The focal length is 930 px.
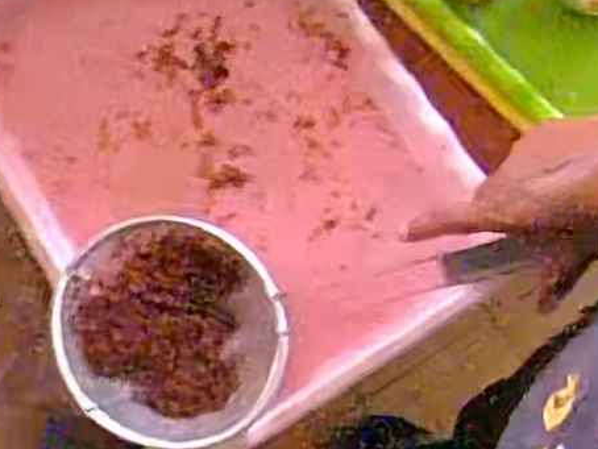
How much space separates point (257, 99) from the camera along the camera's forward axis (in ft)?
2.170

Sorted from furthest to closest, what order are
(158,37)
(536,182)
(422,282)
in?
(158,37) > (422,282) > (536,182)

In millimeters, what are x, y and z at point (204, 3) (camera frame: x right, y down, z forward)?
(-69, -162, 671)

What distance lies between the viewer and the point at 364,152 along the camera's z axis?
0.641 m

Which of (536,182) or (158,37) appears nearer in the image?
(536,182)

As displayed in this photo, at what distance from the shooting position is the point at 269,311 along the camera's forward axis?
0.612 meters

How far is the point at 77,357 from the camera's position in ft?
1.858

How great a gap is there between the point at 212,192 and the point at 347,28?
151mm

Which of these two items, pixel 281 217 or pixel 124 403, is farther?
pixel 281 217

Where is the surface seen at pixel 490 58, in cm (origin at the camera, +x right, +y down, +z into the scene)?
(13.1, -11.4, 64.3)

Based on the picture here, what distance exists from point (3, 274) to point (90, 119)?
125 mm

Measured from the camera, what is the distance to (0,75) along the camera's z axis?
0.648m

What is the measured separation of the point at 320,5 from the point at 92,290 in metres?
0.259

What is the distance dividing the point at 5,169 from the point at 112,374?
6.74 inches

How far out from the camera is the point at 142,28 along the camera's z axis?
669 mm

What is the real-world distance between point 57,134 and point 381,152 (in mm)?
229

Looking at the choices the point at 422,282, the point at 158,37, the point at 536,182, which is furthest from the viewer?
the point at 158,37

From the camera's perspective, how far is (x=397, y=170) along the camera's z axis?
0.632 meters

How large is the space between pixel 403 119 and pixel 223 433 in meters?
0.242

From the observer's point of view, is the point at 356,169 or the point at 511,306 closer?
the point at 511,306

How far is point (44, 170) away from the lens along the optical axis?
639 millimetres

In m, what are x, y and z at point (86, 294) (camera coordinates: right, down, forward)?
(-0.135, 0.045, 0.584)

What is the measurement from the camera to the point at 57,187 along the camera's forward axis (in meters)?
0.635
